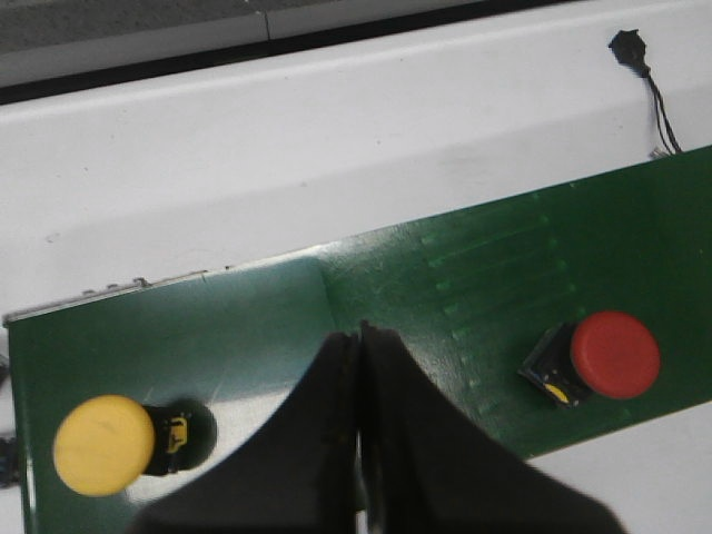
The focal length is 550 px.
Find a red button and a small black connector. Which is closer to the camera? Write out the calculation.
Red button: at (614, 349), depth ≈ 25.0 cm
Small black connector: at (626, 45), depth ≈ 45.7 cm
Comparison: 25.0 < 45.7
Answer: red button
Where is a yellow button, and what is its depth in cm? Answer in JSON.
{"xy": [105, 439], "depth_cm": 22.3}
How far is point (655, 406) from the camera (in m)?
0.308
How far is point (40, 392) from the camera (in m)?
0.292
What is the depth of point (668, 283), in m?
0.330
